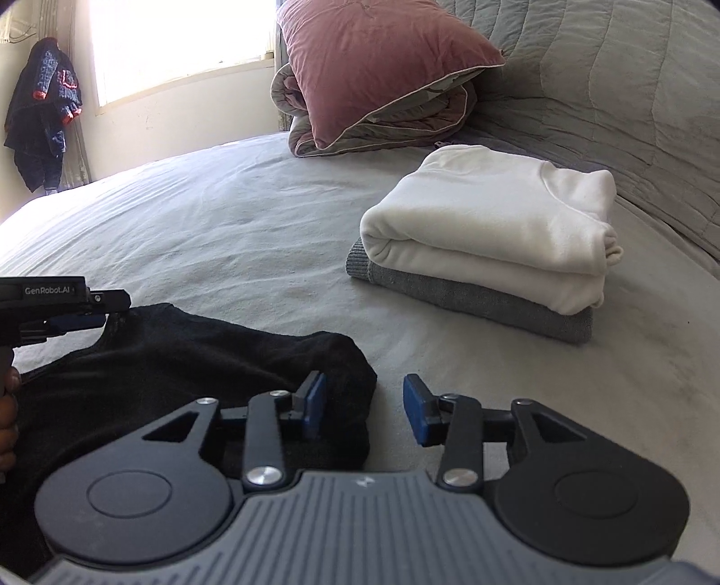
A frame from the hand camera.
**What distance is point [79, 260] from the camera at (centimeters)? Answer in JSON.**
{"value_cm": 37.3}

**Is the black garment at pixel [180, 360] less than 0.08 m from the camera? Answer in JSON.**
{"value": false}

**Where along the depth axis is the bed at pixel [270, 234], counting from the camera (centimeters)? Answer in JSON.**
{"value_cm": 36.3}

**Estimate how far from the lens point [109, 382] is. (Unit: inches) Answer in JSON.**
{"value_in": 6.2}

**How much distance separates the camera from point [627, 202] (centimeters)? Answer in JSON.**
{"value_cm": 37.3}

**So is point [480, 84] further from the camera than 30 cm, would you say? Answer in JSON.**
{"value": true}

